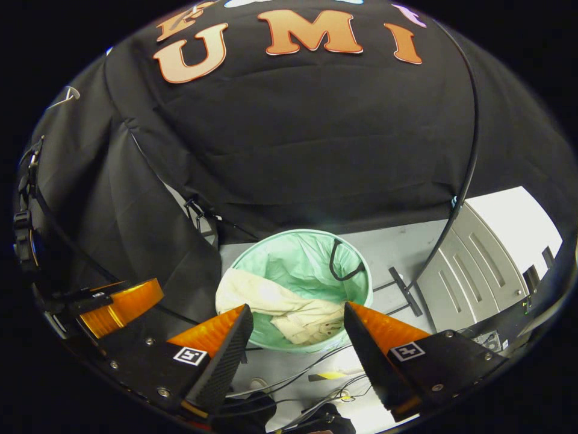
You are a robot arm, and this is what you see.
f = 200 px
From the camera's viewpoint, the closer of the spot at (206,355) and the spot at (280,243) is the spot at (206,355).
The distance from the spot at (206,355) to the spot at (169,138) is 885 millimeters.
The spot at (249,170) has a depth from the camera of 812 millimeters.
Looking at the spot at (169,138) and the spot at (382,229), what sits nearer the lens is the spot at (169,138).
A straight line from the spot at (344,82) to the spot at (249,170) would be 582 millimeters long.
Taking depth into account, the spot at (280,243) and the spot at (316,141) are 474 millimeters apart.
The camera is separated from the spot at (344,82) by 535 millimeters.
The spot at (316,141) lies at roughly 719 millimeters from the camera.
